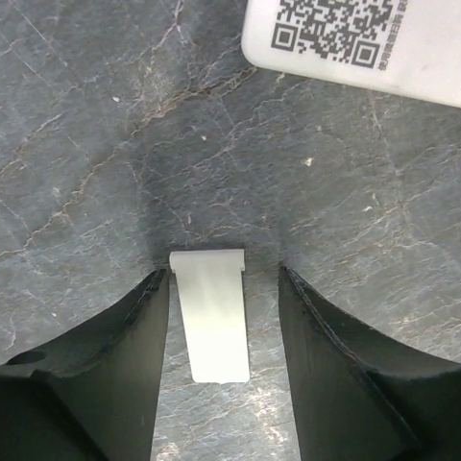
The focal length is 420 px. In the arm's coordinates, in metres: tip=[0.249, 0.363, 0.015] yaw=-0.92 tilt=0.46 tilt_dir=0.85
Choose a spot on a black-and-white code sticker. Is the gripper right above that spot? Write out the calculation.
Black-and-white code sticker: at (337, 29)
Going straight down, the gripper lands at: (224, 274)
Offset right in the picture ≈ 0.030 m
Offset up in the picture ≈ 0.080 m
Picture right, in the arm's axes = (cos(yaw), sin(yaw)) = (cos(-0.92), sin(-0.92)) = (0.606, -0.796)
Picture up, in the arm's axes = (-sin(yaw), cos(yaw)) = (0.796, 0.606)
Move = offset right · picture right + offset up · picture up = 0.030 · (0.606, -0.796) + 0.080 · (0.796, 0.606) = (0.082, 0.025) m
New position = tip + move = (0.249, 0.363) + (0.082, 0.025) = (0.331, 0.388) m
Distance to move = √(0.082² + 0.025²) = 0.086 m
Lined up (within 0.02 m)? 0.086 ≥ 0.02, so no
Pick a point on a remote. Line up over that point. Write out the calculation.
Remote: at (457, 58)
Going straight down, the gripper lands at: (224, 274)
Offset right in the picture ≈ 0.058 m
Offset up in the picture ≈ 0.074 m
Picture right, in the arm's axes = (cos(yaw), sin(yaw)) = (cos(-0.92), sin(-0.92)) = (0.606, -0.796)
Picture up, in the arm's axes = (-sin(yaw), cos(yaw)) = (0.796, 0.606)
Move = offset right · picture right + offset up · picture up = 0.058 · (0.606, -0.796) + 0.074 · (0.796, 0.606) = (0.094, -0.001) m
New position = tip + move = (0.249, 0.363) + (0.094, -0.001) = (0.343, 0.362) m
Distance to move = √(0.094² + (-0.001)²) = 0.094 m
Already lined up (within 0.02 m)? 0.094 ≥ 0.02, so no
